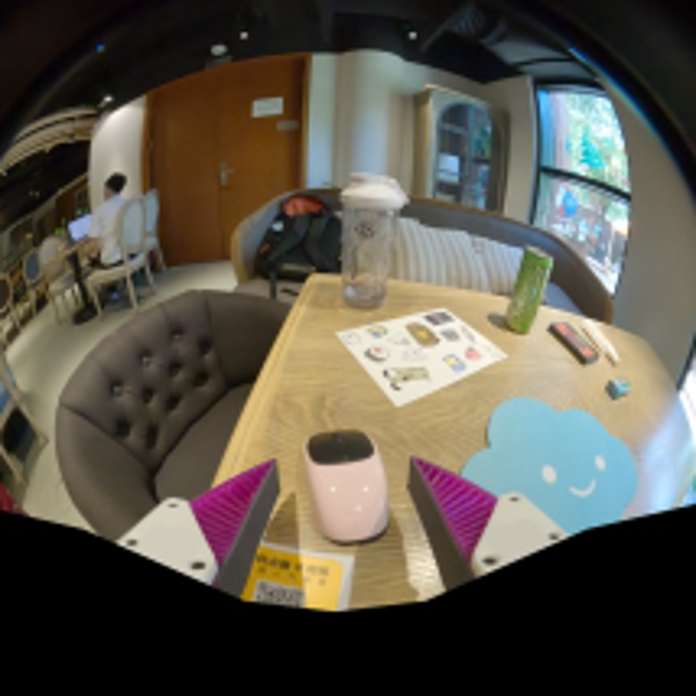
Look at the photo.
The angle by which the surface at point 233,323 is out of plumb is 26 degrees.
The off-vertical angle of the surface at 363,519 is 58 degrees.
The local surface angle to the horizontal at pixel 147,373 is 69 degrees.
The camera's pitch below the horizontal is 36 degrees.
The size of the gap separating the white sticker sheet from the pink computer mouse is 0.078 m.
